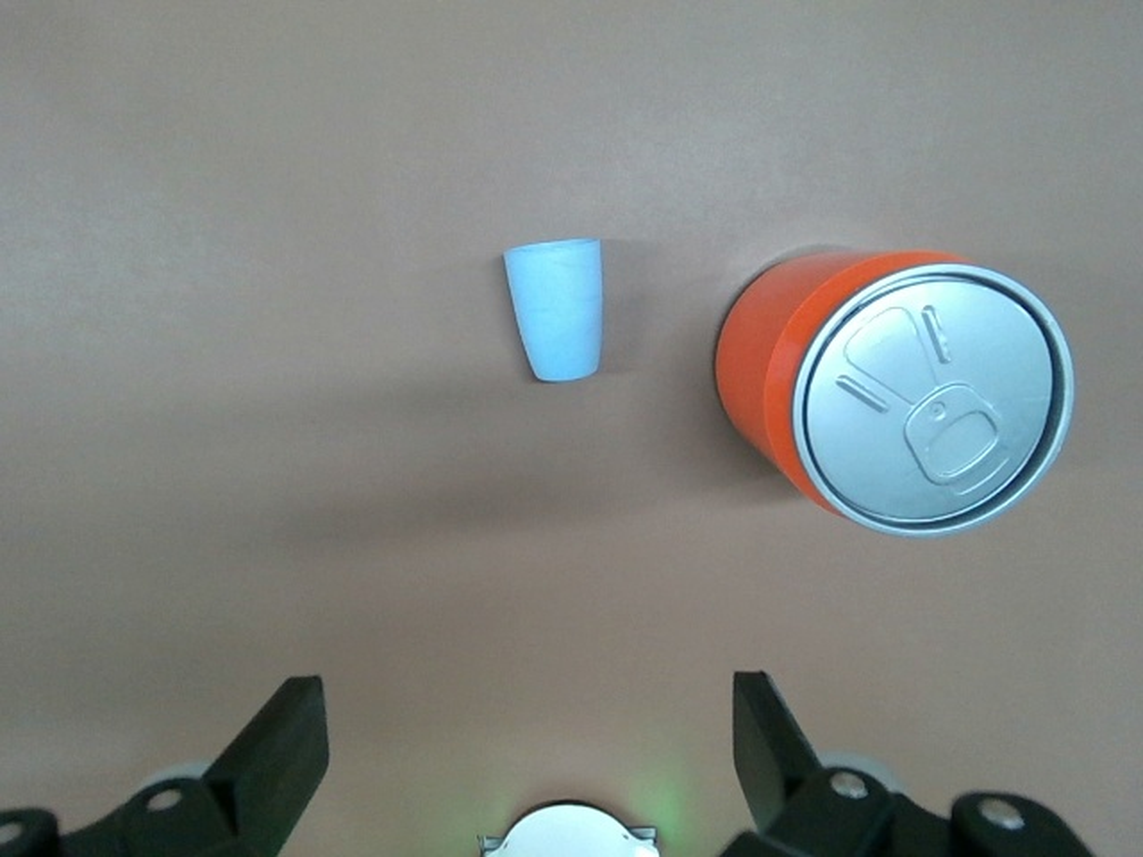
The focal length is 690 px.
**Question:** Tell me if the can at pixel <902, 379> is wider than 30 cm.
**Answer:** No

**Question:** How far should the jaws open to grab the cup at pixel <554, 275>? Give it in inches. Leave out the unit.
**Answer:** 2.6

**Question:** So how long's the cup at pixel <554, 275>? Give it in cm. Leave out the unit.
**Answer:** 11.0

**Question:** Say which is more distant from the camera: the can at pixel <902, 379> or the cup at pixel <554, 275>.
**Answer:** cup

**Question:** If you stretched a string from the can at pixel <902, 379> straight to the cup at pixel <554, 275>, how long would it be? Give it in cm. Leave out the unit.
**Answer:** 24.9

